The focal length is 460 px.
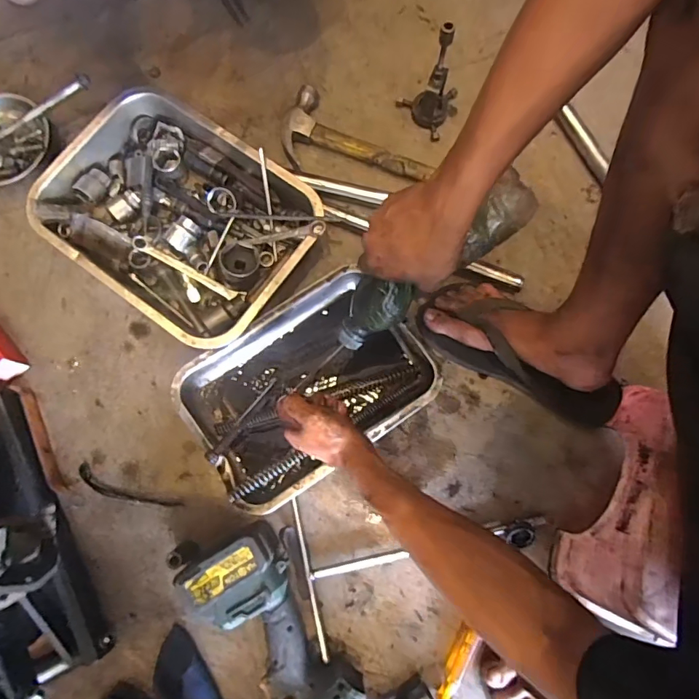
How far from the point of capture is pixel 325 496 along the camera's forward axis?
0.607 metres

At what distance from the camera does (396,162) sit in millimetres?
678

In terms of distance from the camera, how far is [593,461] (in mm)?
614

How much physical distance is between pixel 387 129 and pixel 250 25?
30.1 centimetres

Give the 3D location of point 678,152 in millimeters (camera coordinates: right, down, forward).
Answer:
(196, -117, 276)

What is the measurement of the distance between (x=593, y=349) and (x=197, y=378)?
483 mm

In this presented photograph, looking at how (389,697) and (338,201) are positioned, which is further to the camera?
(338,201)

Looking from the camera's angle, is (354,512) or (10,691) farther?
(354,512)

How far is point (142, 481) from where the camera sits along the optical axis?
2.001 feet

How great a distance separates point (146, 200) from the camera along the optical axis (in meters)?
0.660

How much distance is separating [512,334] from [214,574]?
445 mm

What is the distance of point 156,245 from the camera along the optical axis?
2.143ft

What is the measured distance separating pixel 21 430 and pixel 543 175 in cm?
80.9

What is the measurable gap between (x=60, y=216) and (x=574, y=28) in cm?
63.8

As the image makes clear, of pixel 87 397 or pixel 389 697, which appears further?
pixel 87 397

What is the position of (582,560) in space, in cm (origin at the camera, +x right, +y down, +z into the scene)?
(27.0, 24.4, 53.8)

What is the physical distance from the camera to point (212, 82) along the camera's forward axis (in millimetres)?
738

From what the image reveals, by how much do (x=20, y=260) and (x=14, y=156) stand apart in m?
0.152

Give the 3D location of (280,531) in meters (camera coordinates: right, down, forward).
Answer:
(-0.088, 0.232, 0.593)

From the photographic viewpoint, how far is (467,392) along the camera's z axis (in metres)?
0.634

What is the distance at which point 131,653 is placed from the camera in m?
0.572

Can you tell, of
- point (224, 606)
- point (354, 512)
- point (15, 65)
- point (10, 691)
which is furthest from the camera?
point (15, 65)

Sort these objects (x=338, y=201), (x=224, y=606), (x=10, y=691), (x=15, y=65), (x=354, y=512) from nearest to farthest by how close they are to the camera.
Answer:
(x=10, y=691), (x=224, y=606), (x=354, y=512), (x=338, y=201), (x=15, y=65)
